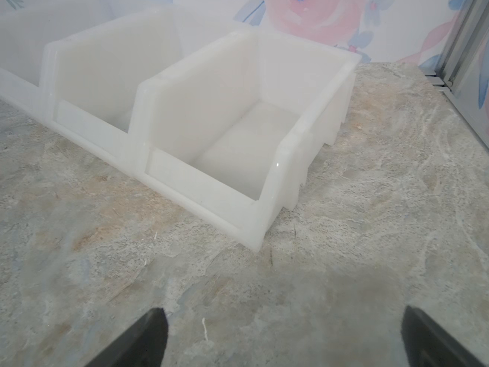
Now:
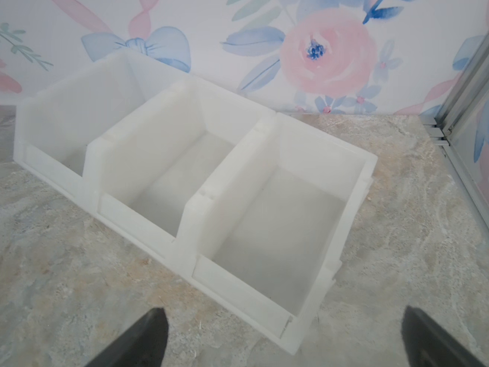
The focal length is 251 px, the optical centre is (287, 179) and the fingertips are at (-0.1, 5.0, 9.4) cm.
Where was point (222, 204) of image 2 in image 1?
[181, 92]
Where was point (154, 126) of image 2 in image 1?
[123, 42]
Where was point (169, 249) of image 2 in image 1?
[122, 148]
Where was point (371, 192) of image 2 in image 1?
[362, 122]
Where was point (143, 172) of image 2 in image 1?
[112, 92]
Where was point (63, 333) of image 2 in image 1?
out of view
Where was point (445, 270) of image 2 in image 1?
[447, 189]
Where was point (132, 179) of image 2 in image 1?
[99, 98]
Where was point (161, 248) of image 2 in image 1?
[114, 148]
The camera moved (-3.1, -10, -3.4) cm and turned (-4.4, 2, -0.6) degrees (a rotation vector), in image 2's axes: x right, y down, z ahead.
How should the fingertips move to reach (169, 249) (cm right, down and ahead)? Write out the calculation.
In image 1: (122, 148)
Lens distortion: small
With the camera's turn undone = (122, 148) rotated by (4.4, -2, 0.6) degrees = (107, 125)
Disparity in y = 125 - 249 = -124 px
Pixels from centre = 125 - 179 = -54 px
Depth = (focal length × move down - pixels from centre × move ahead) / disparity = (251 × (-10) - (-54) × (-3.4)) / (-124) = (-2510 - 183.6) / (-124) = -2693.6 / (-124) = 21.7 cm
Right of the camera ≈ -10.2 cm
Down from the camera ≈ 5.7 cm
Offset = (right, down, depth) - fingertips = (-10.2, 5.7, 21.7) - (-0.1, 5.0, 9.4) = (-10.1, 0.7, 12.3) cm
Between the fingers? no
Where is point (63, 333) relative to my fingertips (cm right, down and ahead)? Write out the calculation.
In image 1: out of view, so can't triangulate
Depth by eye ≈ 21.7 cm
Right of the camera ≈ -19.4 cm
Down from the camera ≈ 12.6 cm
Offset = (right, down, depth) - fingertips = (-19.4, 12.6, 21.7) - (-0.1, 5.0, 9.4) = (-19.3, 7.6, 12.3) cm
Between the fingers? no
